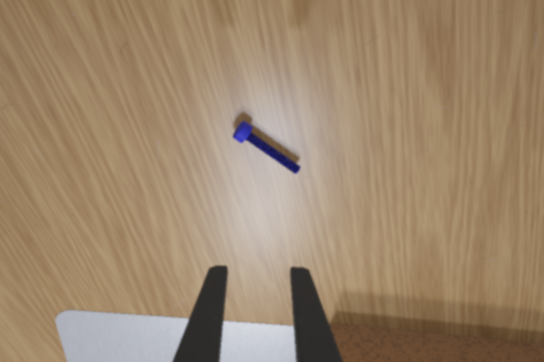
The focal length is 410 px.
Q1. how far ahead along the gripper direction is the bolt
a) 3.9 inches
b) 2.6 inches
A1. a

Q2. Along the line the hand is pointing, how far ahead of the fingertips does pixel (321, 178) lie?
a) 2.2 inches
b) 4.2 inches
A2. b

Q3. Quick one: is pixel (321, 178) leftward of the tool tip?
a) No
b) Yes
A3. a

